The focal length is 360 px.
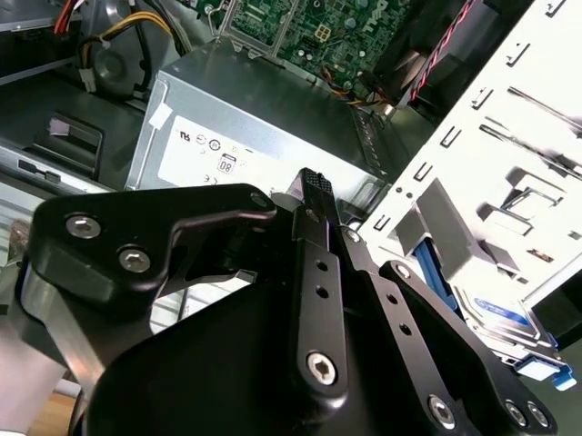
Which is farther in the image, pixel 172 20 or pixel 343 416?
pixel 172 20

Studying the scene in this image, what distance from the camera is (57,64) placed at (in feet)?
0.963

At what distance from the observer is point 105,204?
0.081m

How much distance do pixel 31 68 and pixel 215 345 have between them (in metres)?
0.298

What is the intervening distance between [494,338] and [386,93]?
21.3 cm

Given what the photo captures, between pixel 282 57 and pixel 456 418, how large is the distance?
296 millimetres

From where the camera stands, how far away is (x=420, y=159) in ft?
0.612

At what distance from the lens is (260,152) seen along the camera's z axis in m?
0.205

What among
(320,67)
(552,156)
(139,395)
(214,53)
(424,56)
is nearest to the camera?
(139,395)

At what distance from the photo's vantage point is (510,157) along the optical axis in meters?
0.356

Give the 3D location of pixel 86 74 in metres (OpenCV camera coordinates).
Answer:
(-0.181, -0.126, 0.318)

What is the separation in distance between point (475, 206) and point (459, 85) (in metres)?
0.250

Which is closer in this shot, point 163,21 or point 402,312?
point 402,312

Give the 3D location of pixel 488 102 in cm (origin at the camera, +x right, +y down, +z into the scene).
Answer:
(9.4, -5.4, 16.9)

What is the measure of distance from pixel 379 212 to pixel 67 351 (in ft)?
0.554

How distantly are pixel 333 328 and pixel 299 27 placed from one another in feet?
0.915

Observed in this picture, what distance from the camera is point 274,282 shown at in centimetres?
9.4

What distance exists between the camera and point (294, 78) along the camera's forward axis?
0.304 m

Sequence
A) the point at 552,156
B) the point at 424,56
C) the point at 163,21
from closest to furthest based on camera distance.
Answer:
1. the point at 424,56
2. the point at 163,21
3. the point at 552,156

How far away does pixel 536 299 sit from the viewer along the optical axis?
463 mm

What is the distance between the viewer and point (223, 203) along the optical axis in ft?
0.339

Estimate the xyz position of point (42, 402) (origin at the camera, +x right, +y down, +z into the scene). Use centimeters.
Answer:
(-27.3, 20.6, 39.2)
